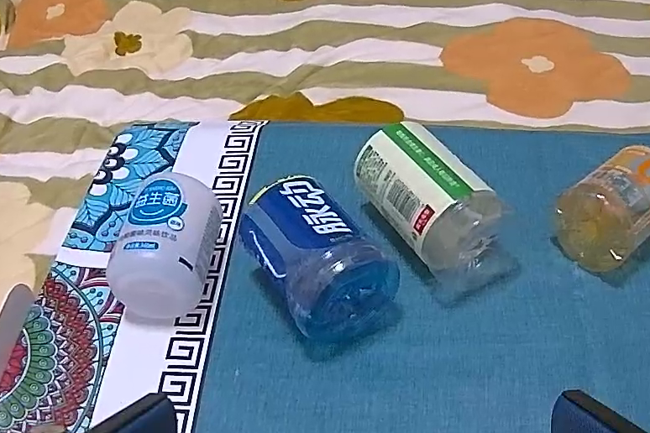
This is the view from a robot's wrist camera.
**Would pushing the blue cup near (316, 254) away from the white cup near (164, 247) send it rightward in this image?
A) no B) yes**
B)

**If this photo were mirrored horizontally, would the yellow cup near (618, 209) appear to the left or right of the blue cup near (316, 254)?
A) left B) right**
A)

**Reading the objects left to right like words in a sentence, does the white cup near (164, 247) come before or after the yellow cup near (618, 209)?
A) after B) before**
B)

